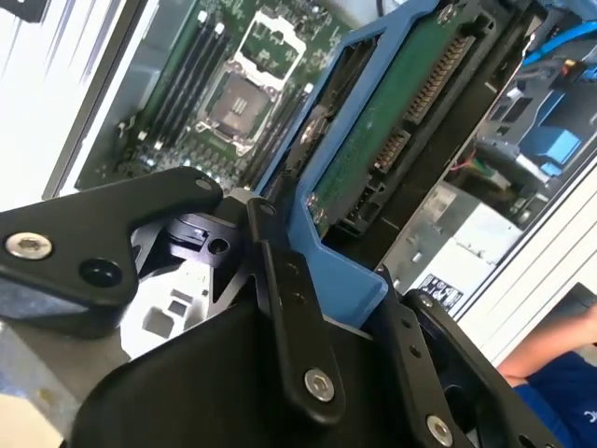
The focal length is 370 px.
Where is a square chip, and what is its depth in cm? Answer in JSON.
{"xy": [241, 103], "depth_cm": 44.4}
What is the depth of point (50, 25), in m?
0.424
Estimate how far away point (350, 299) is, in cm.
11.1
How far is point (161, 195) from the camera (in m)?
0.096
